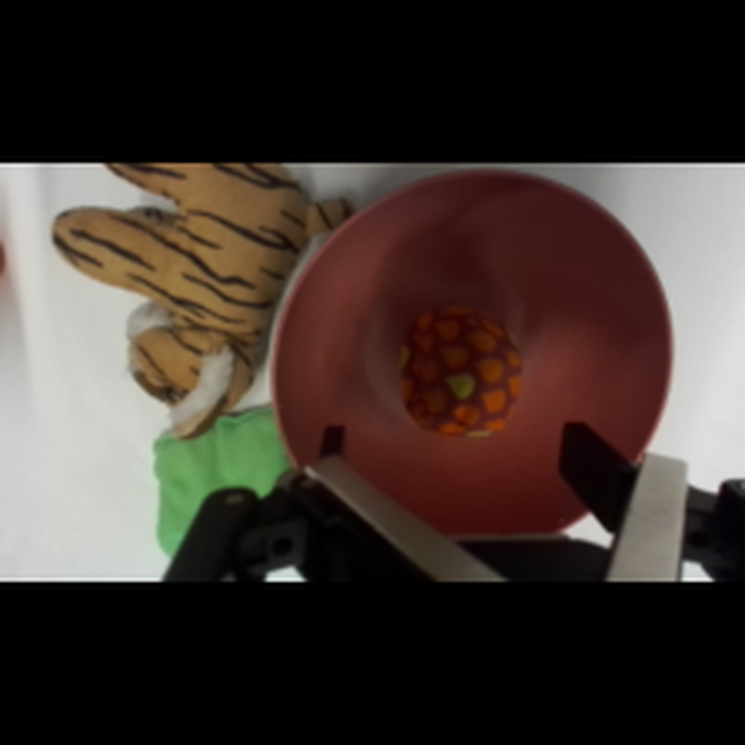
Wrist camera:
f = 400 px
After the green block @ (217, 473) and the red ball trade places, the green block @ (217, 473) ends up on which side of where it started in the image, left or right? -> right
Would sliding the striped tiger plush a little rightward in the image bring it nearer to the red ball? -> yes
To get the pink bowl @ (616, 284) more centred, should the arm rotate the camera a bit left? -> no
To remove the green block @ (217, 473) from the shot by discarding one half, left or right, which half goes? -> left
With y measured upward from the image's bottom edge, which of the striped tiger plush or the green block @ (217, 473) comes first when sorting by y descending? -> the striped tiger plush
